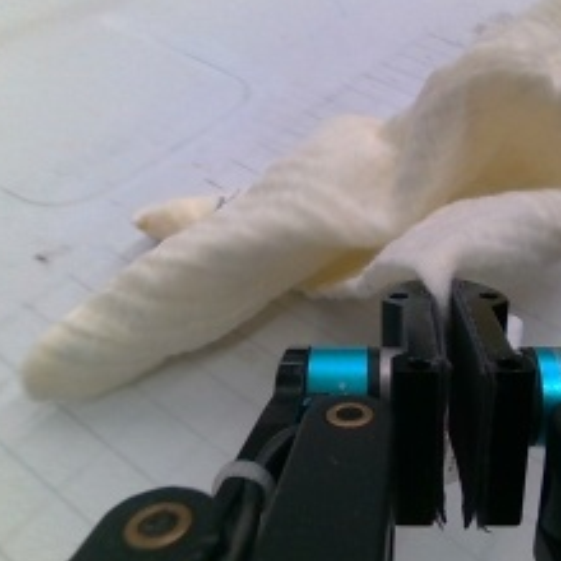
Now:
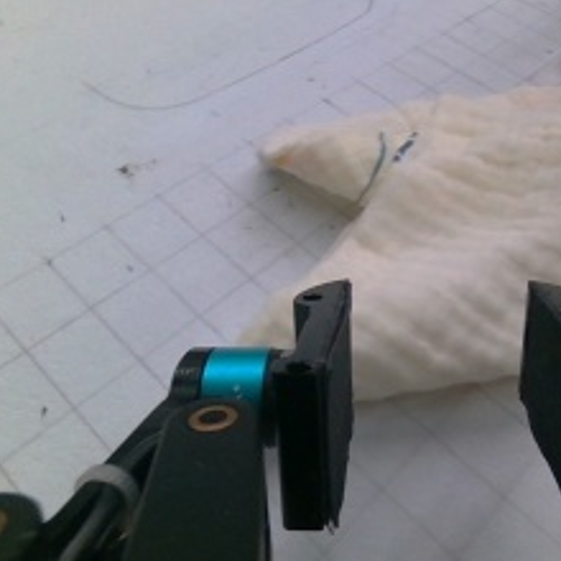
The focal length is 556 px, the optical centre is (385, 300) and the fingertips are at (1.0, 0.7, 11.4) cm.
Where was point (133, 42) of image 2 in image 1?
[43, 148]
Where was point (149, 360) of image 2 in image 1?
[72, 408]
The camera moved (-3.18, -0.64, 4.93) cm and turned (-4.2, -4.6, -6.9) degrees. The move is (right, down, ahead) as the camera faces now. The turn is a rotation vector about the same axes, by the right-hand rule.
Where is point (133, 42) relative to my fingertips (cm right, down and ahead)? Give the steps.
Match in image 1: (43, 148)
Lens distortion: small
Without the rotation = (43, 148) rotated by (4.2, 4.6, 6.9) degrees = (116, 74)
Parallax in y = 74 - 42 = 32 px
Pixels from centre = 74 - 300 = -226 px
Depth = (focal length · move down - pixels from centre · move ahead) / parallax = (556 · (-0.64) - (-226) · 4.93) / 32 = (-355.84 - (-1114.18)) / 32 = 758.34 / 32 = 23.7 cm
Right of the camera ≈ -10.8 cm
Down from the camera ≈ -11.1 cm
From the fingertips = (right, down, depth) - fingertips = (-10.8, -11.1, 23.7) - (1.0, 0.7, 11.4) = (-11.8, -11.8, 12.3) cm
If I closed now, would that point be between the fingertips? no
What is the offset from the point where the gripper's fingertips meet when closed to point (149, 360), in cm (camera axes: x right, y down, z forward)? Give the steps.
Match in image 1: (72, 408)
Lens distortion: small
Without the rotation = (72, 408) rotated by (4.2, 4.6, 6.9) degrees = (123, 329)
Parallax in y = 329 - 360 = -31 px
Pixels from centre = 329 - 300 = 29 px
Depth = (focal length · move down - pixels from centre · move ahead) / parallax = (556 · (-0.64) - 29 · 4.93) / (-31) = (-355.84 - 142.97) / (-31) = -498.81 / (-31) = 16.1 cm
Right of the camera = (x - centre x) · depth / focal length = (149 - 385) · 16.1 / 556 = -6.8 cm
Down from the camera = (y - centre y) · depth / focal length = (360 - 300) · 16.1 / 556 = 1.7 cm
From the fingertips = (right, down, depth) - fingertips = (-6.8, 1.7, 16.1) - (1.0, 0.7, 11.4) = (-7.8, 1.0, 4.7) cm
If I closed now, would that point be between the fingertips? no
